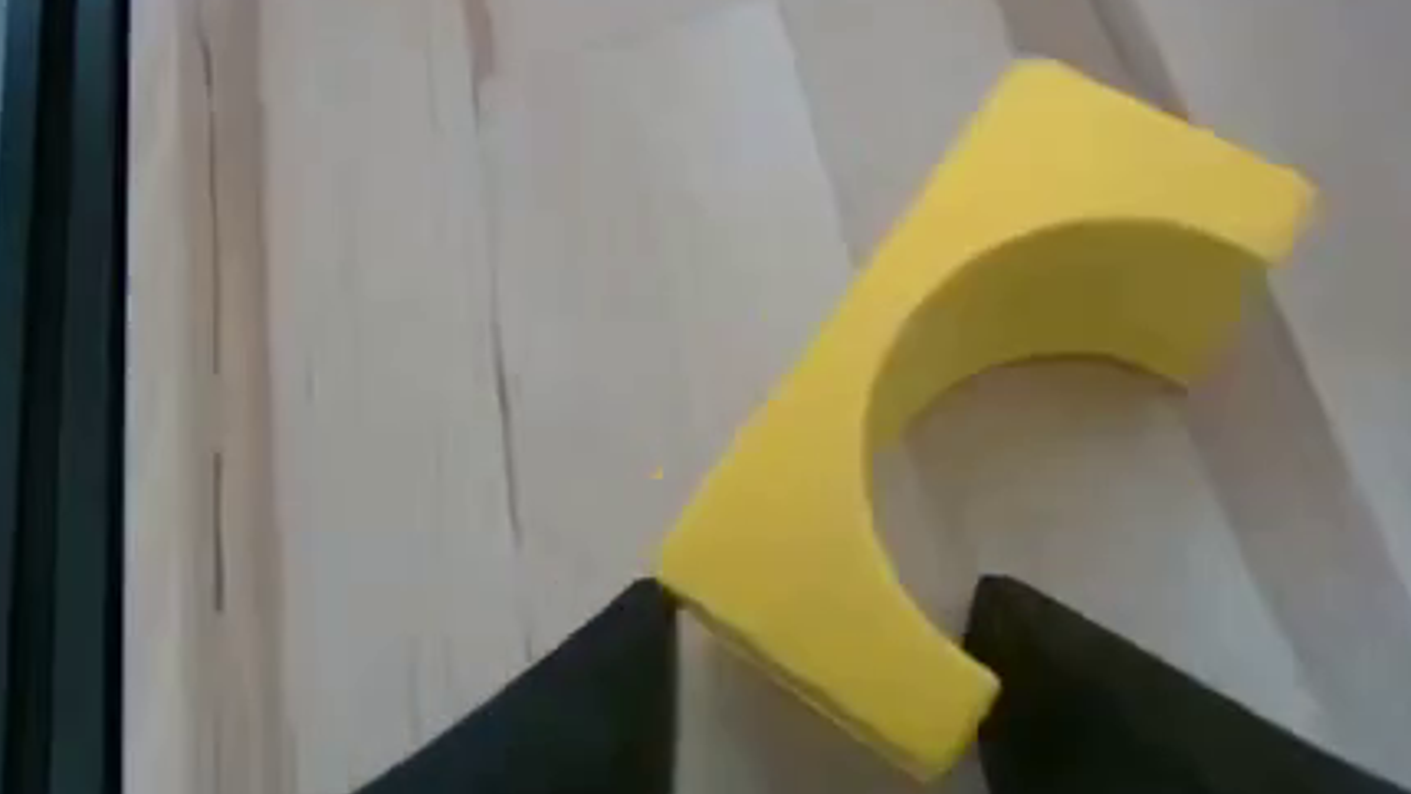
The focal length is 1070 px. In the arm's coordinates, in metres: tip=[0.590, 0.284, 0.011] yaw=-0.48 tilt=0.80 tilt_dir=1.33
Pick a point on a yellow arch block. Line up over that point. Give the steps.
Yellow arch block: pixel (854, 392)
Spot straight below the gripper: (830, 625)
Offset right in the picture ≈ 0.007 m
Offset up in the picture ≈ 0.011 m
Picture right, in the arm's axes = (cos(yaw), sin(yaw)) = (cos(-0.48), sin(-0.48)) = (0.887, -0.462)
Picture up, in the arm's axes = (-sin(yaw), cos(yaw)) = (0.462, 0.887)
Move = offset right × picture right + offset up × picture up = 0.007 × (0.887, -0.462) + 0.011 × (0.462, 0.887) = (0.011, 0.007) m
Goal = tip + move = (0.590, 0.284) + (0.011, 0.007) = (0.601, 0.291) m
Distance to move = √(0.011² + 0.007²) = 0.013 m
Lined up before moving (within 0.02 m)? 0.013 < 0.02, so yes
